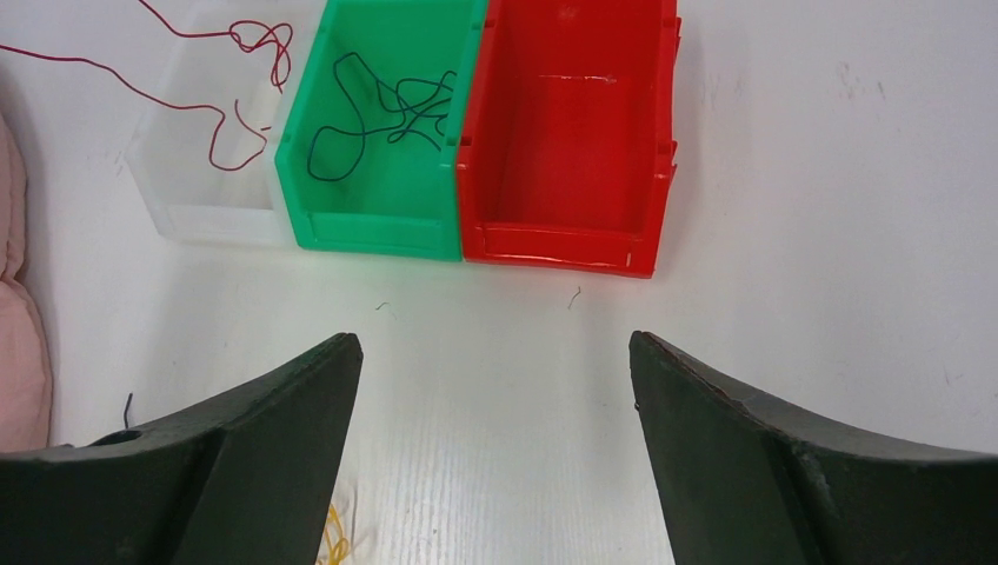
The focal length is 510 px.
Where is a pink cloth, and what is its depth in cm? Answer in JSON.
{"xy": [26, 371], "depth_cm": 38.8}
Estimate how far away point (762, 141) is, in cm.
35.3
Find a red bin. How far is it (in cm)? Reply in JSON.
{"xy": [566, 152], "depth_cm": 37.6}
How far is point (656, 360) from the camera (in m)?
0.125
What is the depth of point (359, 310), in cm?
36.6
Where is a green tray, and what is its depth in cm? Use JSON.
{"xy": [406, 46], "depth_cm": 38.5}
